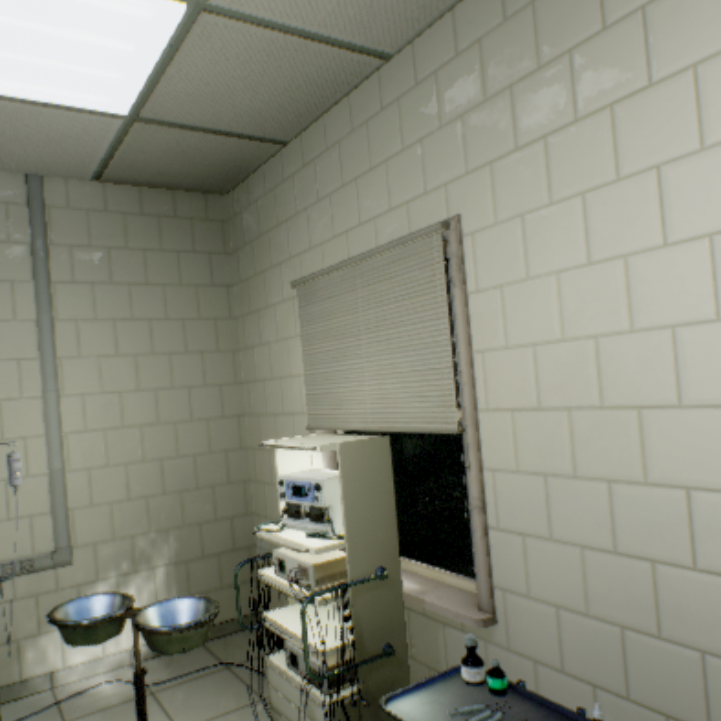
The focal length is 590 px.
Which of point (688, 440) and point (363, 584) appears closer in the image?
point (688, 440)

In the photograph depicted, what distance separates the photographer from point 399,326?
9.46 ft

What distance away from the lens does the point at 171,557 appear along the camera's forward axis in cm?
396

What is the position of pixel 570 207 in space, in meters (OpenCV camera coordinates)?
(0.72, -0.53, 2.20)

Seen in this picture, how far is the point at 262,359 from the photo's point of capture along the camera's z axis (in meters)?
4.13

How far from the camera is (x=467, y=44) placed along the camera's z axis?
2542mm

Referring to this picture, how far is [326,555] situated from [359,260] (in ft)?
4.82

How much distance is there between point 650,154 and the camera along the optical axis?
1.98 metres

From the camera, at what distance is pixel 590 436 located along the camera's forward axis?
217cm

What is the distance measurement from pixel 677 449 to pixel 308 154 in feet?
8.38

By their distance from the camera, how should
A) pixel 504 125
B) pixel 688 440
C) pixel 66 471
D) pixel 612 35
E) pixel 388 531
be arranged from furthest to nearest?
1. pixel 66 471
2. pixel 388 531
3. pixel 504 125
4. pixel 612 35
5. pixel 688 440

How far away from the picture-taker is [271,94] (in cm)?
305

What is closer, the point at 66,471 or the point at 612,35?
the point at 612,35

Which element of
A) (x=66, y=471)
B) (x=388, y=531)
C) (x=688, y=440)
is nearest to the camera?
(x=688, y=440)

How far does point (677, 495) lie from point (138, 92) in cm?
287

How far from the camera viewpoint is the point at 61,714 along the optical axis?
3120mm

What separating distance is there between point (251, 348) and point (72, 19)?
2.40m

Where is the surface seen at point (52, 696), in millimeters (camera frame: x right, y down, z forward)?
(-1907, 2072, 3326)

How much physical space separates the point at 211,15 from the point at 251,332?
224 centimetres

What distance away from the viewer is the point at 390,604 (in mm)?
2579

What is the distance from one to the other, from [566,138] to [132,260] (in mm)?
2935

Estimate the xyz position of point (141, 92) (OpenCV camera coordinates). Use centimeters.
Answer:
(-111, -134, 287)
